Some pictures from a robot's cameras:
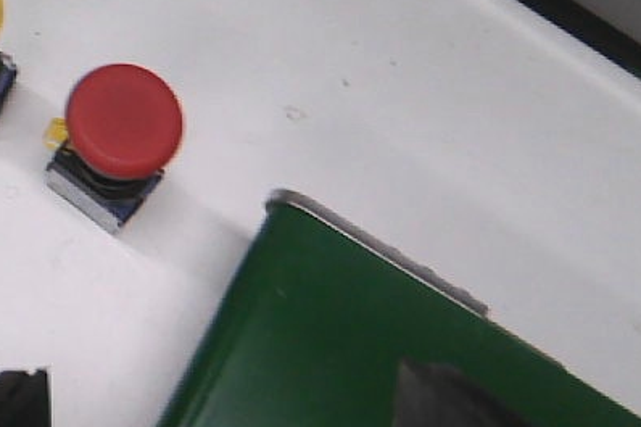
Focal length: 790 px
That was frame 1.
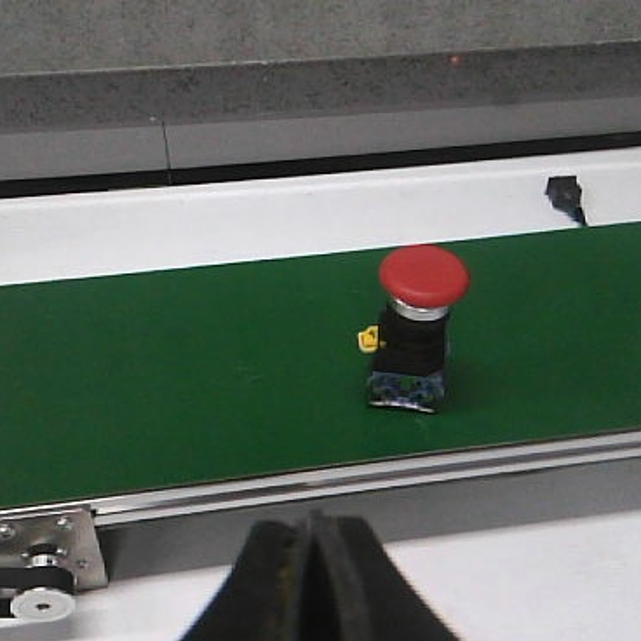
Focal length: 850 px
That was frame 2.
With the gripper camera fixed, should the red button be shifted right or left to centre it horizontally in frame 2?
left
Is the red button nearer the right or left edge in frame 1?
left
